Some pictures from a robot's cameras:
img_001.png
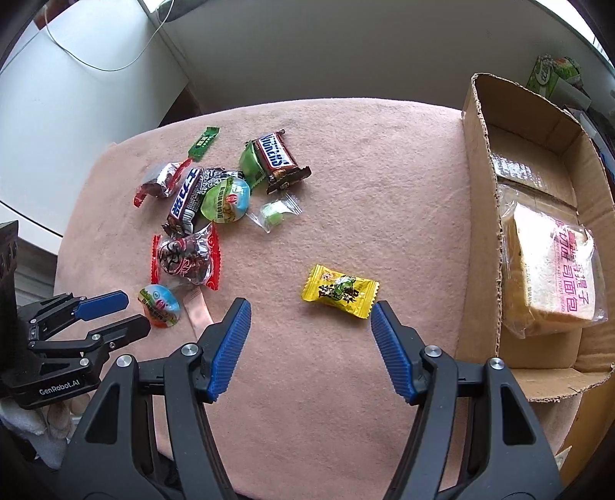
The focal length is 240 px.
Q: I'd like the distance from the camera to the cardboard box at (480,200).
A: ~13.2cm
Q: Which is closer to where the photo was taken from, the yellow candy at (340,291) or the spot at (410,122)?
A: the yellow candy at (340,291)
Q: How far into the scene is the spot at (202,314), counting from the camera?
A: ~17.5cm
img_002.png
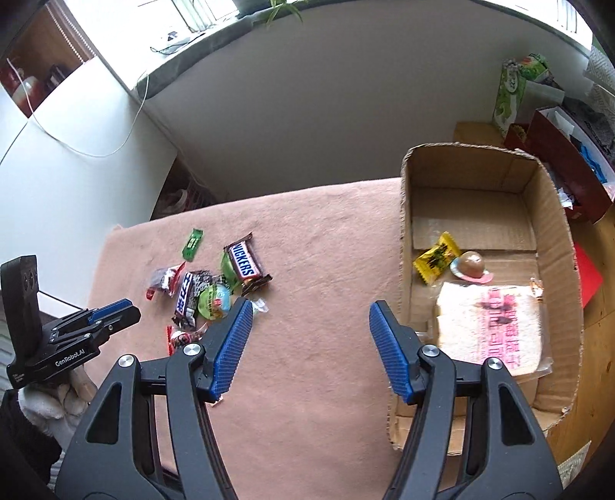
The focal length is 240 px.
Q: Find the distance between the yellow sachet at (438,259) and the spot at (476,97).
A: ~66.1cm
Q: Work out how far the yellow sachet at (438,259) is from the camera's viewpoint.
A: ~19.7cm
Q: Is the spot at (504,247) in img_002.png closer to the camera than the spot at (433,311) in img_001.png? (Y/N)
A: N
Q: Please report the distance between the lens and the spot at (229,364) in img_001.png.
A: ~8.1cm
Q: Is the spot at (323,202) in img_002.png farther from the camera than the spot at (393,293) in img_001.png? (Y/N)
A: Y
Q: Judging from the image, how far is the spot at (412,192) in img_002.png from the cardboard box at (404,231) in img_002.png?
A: ~9.8cm
